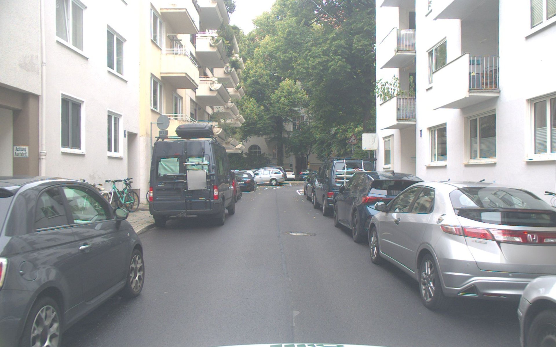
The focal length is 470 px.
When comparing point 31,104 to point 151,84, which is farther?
point 151,84

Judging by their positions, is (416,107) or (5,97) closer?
(5,97)

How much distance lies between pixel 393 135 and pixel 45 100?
1535 centimetres

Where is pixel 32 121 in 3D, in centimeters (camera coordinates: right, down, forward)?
(-582, -110, 1087)

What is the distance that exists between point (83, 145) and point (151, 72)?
682 cm

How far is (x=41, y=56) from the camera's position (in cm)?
1121

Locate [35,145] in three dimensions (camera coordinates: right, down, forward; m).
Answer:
(-5.79, -0.56, 10.94)

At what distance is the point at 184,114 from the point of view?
2685 cm

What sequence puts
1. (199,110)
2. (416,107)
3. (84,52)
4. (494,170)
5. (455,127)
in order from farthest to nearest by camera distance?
(199,110) → (416,107) → (455,127) → (84,52) → (494,170)

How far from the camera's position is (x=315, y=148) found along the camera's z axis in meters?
57.5

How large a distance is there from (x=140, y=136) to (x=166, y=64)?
165 inches

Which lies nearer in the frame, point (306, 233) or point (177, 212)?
point (306, 233)

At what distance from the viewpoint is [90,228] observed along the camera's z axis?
4537mm

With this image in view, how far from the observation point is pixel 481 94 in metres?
11.9

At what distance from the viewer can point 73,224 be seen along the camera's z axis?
169 inches

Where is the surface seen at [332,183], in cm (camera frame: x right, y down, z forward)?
(168, 42, 1562)

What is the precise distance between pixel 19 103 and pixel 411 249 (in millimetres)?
9184

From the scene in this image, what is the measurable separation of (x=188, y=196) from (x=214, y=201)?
0.72 m

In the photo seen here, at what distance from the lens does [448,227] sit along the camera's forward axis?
17.5ft

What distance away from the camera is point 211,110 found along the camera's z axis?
37374mm

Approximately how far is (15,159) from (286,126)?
5998cm

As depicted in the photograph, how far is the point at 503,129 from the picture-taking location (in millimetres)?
11857

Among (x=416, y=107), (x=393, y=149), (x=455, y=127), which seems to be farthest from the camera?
(x=393, y=149)
